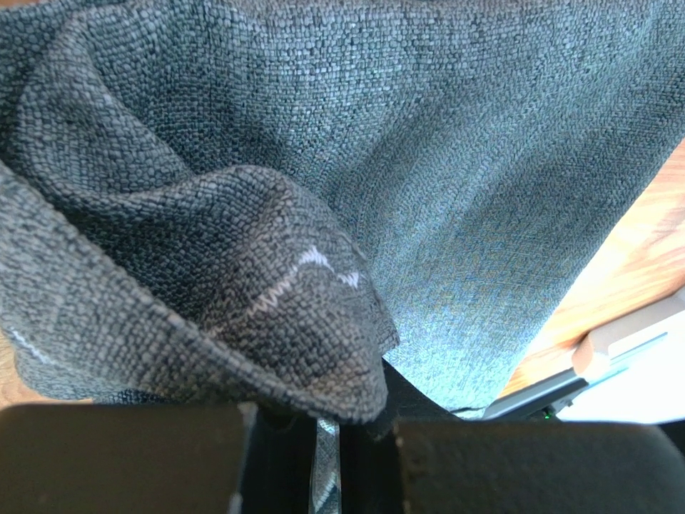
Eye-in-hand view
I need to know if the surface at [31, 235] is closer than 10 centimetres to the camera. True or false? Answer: true
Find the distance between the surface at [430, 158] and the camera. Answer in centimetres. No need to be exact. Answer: approx. 12 centimetres
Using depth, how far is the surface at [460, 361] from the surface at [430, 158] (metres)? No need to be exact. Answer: approx. 0.12 metres
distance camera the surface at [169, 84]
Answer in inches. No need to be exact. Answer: approx. 3 inches
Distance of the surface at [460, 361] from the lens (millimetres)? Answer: approx. 214 millimetres
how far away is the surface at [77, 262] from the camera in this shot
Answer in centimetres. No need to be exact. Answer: approx. 6 centimetres
